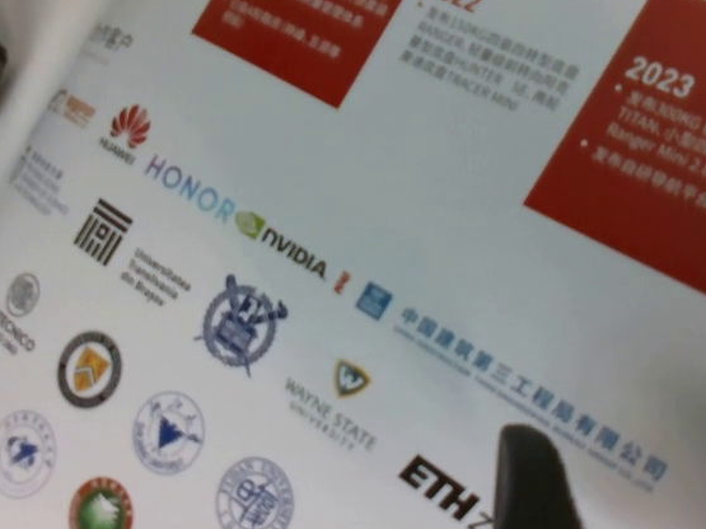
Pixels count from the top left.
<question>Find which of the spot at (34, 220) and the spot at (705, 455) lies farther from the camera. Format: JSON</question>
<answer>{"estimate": "spot at (34, 220)"}</answer>
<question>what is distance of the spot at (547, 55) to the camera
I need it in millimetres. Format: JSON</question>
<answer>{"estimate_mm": 157}</answer>
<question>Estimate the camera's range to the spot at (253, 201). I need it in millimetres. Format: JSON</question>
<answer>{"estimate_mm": 175}</answer>
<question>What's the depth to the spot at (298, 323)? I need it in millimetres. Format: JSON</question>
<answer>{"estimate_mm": 164}</answer>
